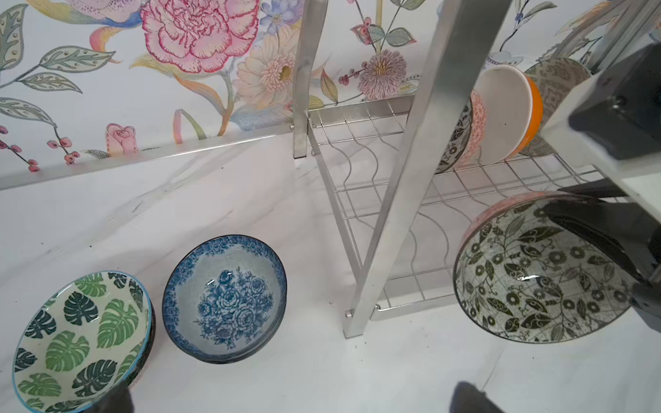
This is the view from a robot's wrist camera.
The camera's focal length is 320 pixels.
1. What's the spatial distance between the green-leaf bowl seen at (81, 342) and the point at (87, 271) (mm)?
97 mm
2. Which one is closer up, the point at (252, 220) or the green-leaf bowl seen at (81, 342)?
the green-leaf bowl seen at (81, 342)
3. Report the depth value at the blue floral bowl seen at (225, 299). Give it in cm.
33.0 cm
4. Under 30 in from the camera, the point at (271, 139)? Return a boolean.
true
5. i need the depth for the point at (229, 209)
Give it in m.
0.430 m
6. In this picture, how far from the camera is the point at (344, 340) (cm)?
34.8 cm
